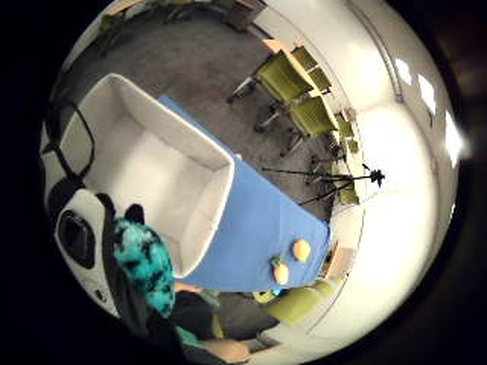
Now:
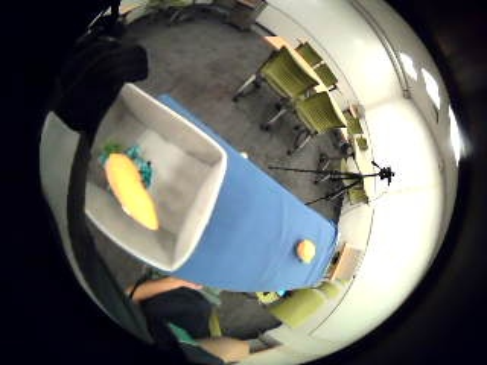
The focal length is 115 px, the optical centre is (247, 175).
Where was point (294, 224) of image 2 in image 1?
[293, 223]
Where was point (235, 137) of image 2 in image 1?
[229, 138]
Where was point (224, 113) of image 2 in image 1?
[219, 114]
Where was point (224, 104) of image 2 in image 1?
[219, 105]
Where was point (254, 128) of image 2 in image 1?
[248, 130]
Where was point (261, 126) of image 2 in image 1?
[254, 128]
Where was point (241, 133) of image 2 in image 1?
[235, 134]
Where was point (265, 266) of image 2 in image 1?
[265, 267]
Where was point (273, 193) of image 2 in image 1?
[269, 194]
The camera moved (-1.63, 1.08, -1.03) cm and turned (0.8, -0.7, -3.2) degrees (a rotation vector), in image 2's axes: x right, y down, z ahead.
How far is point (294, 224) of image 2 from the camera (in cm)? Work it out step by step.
In image 1: (293, 223)
Lens distortion: small
Without the rotation = (293, 223) rotated by (-0.8, 0.7, 3.2) degrees = (292, 228)
Disparity in y = 228 - 224 = 4 px, too small to triangulate
Depth by eye: about 49.4 cm
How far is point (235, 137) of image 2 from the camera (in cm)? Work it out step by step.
In image 1: (229, 138)
Lens distortion: small
Without the rotation = (229, 138) rotated by (-0.8, 0.7, 3.2) degrees = (233, 139)
Disparity in x = 233 - 235 = -2 px, too small to triangulate
Depth by eye: about 132.6 cm
